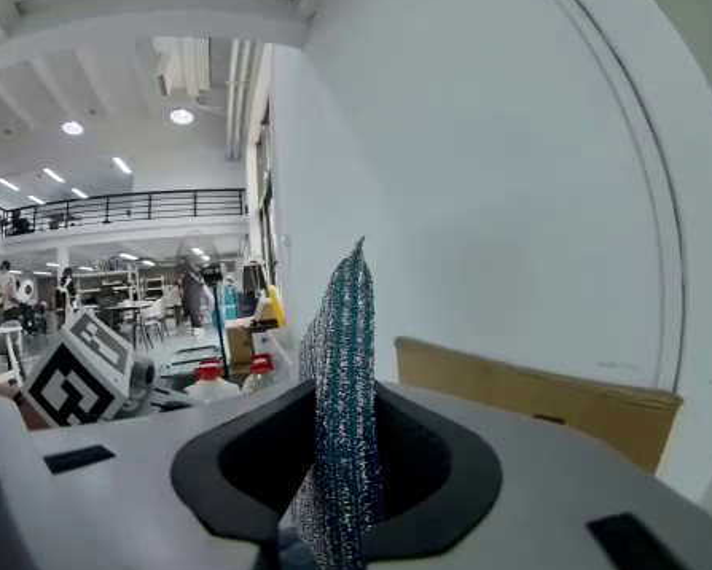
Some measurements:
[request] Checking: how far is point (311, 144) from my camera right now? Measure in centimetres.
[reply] 111.5 centimetres
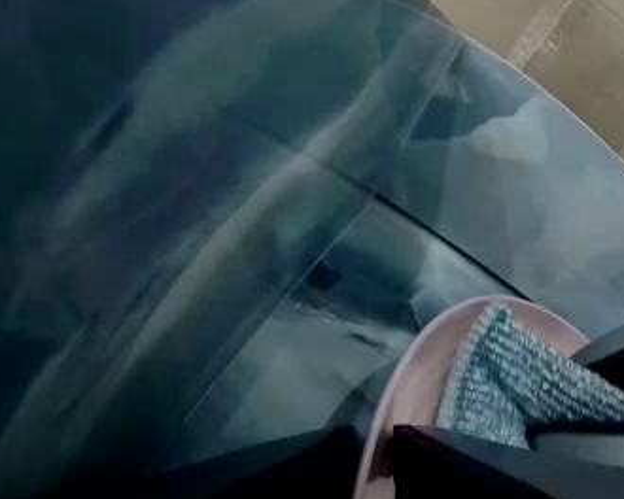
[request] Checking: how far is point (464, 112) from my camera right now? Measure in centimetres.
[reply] 15.5 centimetres
